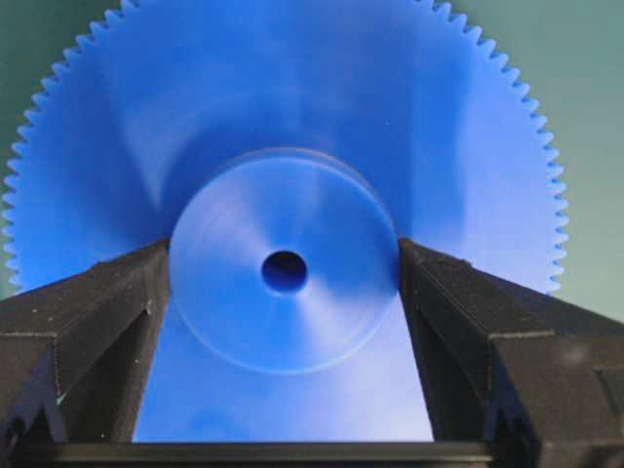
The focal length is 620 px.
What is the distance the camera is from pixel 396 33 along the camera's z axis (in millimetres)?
152

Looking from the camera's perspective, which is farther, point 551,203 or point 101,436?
point 551,203

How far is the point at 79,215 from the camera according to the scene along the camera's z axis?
16.5 cm

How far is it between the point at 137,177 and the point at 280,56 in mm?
49

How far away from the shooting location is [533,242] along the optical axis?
6.77 inches

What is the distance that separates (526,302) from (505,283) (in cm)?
1.1

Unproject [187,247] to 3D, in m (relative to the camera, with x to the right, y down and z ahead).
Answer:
(-0.029, 0.004, 0.158)

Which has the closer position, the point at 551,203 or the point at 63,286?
the point at 63,286

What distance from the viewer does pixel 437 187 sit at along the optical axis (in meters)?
0.167

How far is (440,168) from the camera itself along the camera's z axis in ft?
0.541

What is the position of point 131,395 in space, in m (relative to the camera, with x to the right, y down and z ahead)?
(-0.037, 0.036, 0.135)

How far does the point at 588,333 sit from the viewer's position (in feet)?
0.313

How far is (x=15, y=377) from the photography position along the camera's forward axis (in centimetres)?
9.0

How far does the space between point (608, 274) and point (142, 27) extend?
0.156 meters

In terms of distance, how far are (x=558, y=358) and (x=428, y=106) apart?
0.281 feet

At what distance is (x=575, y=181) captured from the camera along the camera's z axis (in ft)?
0.602

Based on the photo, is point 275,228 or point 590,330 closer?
point 590,330
